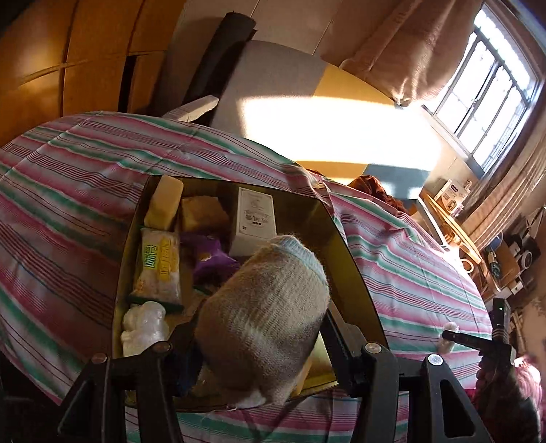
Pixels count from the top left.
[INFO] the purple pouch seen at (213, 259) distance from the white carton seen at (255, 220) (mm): 73
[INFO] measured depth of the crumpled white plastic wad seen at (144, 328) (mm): 147
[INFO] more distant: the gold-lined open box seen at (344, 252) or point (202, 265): gold-lined open box seen at (344, 252)
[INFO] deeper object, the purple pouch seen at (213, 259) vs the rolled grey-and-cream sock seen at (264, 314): purple pouch
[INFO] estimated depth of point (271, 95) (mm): 885
